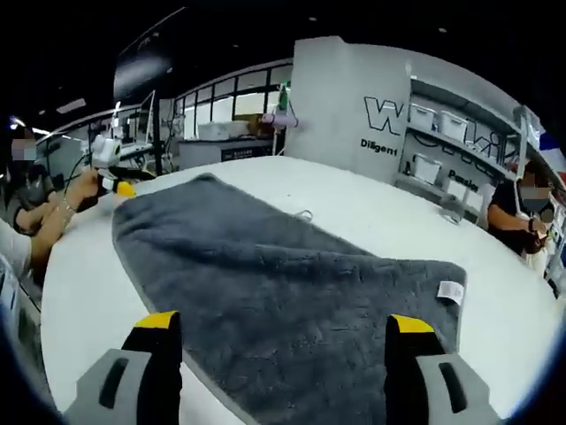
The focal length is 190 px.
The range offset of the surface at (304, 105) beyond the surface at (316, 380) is 84.6 inches.
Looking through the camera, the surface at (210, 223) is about 12.2 inches away.
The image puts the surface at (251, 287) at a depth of 7.8 inches.
